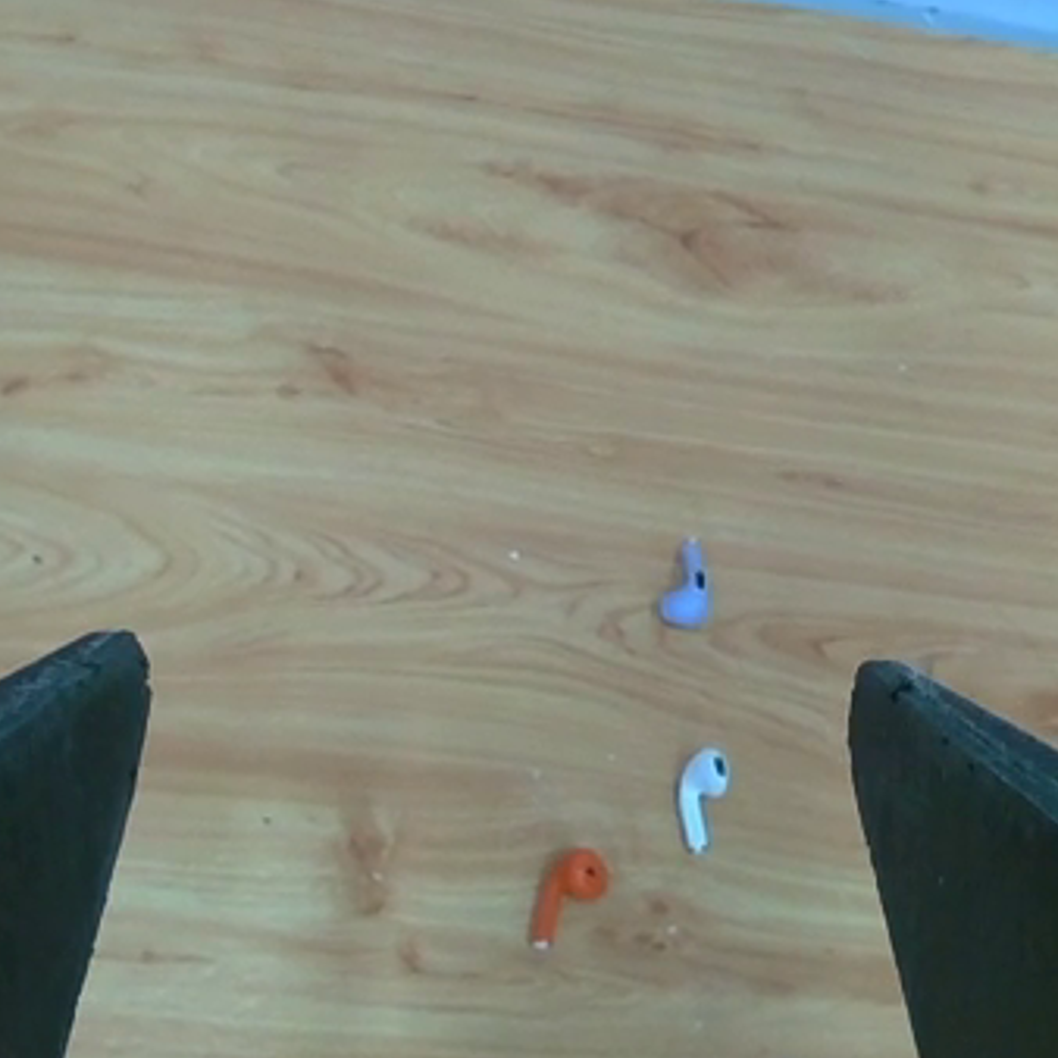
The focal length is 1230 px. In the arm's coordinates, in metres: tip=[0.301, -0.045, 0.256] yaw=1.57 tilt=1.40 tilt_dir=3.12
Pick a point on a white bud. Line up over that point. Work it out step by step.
White bud: pixel (702, 796)
Going straight down, the gripper lands at: (386, 1003)
Error right in the image ≈ 0.098 m
Error up in the image ≈ 0.067 m
Image right, in the arm's axes = (cos(yaw), sin(yaw)) = (cos(1.57), sin(1.57)) = (0.001, 1.000)
Image up, in the arm's axes = (-sin(yaw), cos(yaw)) = (-1.000, 0.001)
Move = error right × image right + error up × image up = 0.098 × (0.001, 1.000) + 0.067 × (-1.000, 0.001) = (-0.067, 0.098) m
Target = tip + move = (0.301, -0.045) + (-0.067, 0.098) = (0.234, 0.053) m
Length of the move = √((-0.067)² + 0.098²) = 0.119 m
Lined up before the move (within 0.02 m)? 0.119 ≥ 0.02, so no
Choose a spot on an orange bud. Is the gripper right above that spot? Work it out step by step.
Orange bud: pixel (564, 893)
Going straight down, the gripper lands at: (386, 1003)
Error right in the image ≈ 0.053 m
Error up in the image ≈ 0.034 m
Image right, in the arm's axes = (cos(yaw), sin(yaw)) = (cos(1.57), sin(1.57)) = (0.001, 1.000)
Image up, in the arm's axes = (-sin(yaw), cos(yaw)) = (-1.000, 0.001)
Move = error right × image right + error up × image up = 0.053 × (0.001, 1.000) + 0.034 × (-1.000, 0.001) = (-0.034, 0.053) m
Target = tip + move = (0.301, -0.045) + (-0.034, 0.053) = (0.267, 0.008) m
Length of the move = √((-0.034)² + 0.053²) = 0.063 m
Lined up (within 0.02 m)? 0.063 ≥ 0.02, so no
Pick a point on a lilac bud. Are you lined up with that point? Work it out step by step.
Lilac bud: pixel (687, 590)
Going straight down, the gripper lands at: (386, 1003)
Error right in the image ≈ 0.094 m
Error up in the image ≈ 0.138 m
Image right, in the arm's axes = (cos(yaw), sin(yaw)) = (cos(1.57), sin(1.57)) = (0.001, 1.000)
Image up, in the arm's axes = (-sin(yaw), cos(yaw)) = (-1.000, 0.001)
Move = error right × image right + error up × image up = 0.094 × (0.001, 1.000) + 0.138 × (-1.000, 0.001) = (-0.138, 0.094) m
Target = tip + move = (0.301, -0.045) + (-0.138, 0.094) = (0.163, 0.049) m
Length of the move = √((-0.138)² + 0.094²) = 0.167 m
Lined up (within 0.02 m)? 0.167 ≥ 0.02, so no
